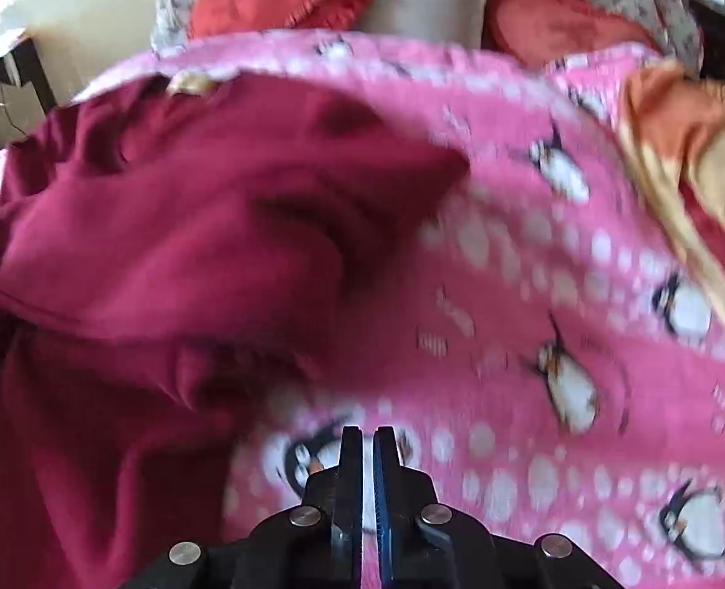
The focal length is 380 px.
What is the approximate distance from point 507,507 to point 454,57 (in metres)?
0.347

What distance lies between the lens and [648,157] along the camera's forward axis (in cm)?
26.0

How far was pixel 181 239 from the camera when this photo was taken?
167 mm

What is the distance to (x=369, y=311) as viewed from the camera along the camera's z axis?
0.545 ft

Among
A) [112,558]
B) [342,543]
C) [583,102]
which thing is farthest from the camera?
[583,102]

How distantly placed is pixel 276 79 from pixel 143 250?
15.4 cm

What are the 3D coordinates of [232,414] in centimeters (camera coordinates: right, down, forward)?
(-5.3, 4.8, 14.5)

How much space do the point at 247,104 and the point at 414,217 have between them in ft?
0.496

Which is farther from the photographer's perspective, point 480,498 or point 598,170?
point 598,170

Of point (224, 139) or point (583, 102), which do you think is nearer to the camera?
point (224, 139)

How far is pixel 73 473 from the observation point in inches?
4.77

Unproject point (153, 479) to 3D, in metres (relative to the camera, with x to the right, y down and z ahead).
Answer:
(-0.082, 0.070, 0.121)

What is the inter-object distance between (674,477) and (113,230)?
1.119 ft

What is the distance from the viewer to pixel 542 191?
0.197 m

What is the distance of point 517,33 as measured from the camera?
0.566 meters

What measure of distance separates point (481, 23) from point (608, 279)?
0.659 m

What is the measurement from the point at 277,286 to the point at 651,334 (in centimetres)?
20.5

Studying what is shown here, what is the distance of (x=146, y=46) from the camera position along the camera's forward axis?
3.466 ft

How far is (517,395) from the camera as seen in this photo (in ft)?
0.521

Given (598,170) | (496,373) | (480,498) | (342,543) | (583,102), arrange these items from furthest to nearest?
(583,102), (598,170), (496,373), (480,498), (342,543)

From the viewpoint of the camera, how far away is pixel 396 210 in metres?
0.158

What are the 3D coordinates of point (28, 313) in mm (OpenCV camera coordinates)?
(-196, 3, 163)
